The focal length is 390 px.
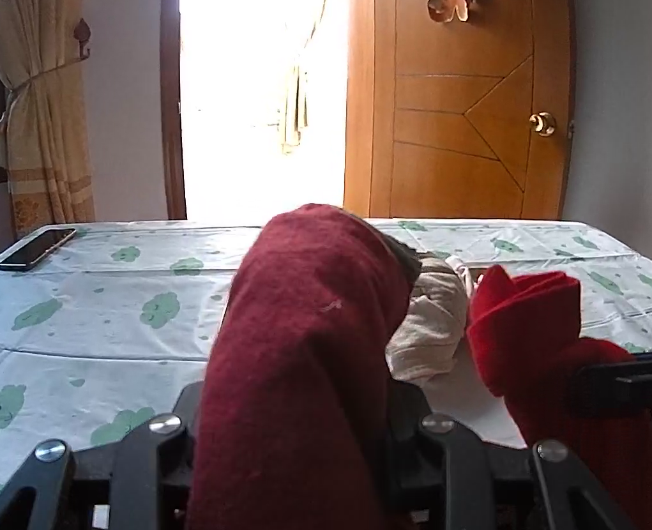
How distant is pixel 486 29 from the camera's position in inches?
35.67

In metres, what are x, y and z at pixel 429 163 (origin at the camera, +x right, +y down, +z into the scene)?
(0.347, -0.333, 1.238)

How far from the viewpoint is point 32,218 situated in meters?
0.830

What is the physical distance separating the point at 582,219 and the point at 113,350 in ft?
3.531

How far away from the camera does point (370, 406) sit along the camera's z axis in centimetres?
8.1

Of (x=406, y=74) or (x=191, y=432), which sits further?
(x=406, y=74)

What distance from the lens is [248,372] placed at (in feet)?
0.245

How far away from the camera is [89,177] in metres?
0.974

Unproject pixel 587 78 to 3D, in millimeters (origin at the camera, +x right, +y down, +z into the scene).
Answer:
(692, -473, 765)

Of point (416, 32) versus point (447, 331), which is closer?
point (447, 331)

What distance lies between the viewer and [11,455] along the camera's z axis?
0.582 feet

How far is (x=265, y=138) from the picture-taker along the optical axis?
9.063ft

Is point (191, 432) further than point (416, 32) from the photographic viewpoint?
No

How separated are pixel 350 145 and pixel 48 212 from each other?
1177 mm

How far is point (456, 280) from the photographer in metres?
0.325

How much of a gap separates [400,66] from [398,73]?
0.028 meters

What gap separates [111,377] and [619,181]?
1096 millimetres
